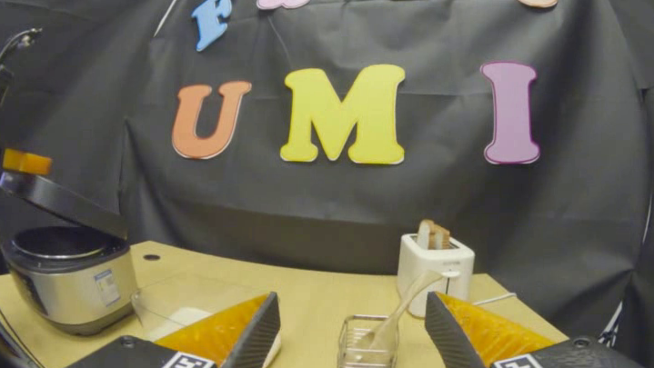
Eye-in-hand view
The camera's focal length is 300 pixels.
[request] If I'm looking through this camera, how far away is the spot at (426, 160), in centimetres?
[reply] 73.3 cm from the camera.
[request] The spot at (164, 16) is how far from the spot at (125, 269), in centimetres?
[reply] Around 135.9 cm.
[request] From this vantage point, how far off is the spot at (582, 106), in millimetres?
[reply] Maybe 574 mm.
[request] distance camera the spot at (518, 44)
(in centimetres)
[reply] 63.2 cm from the camera.
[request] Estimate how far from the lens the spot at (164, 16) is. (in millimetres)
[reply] The camera is 1084 mm from the spot at (164, 16).
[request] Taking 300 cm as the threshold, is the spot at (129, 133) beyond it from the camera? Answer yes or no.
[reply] No
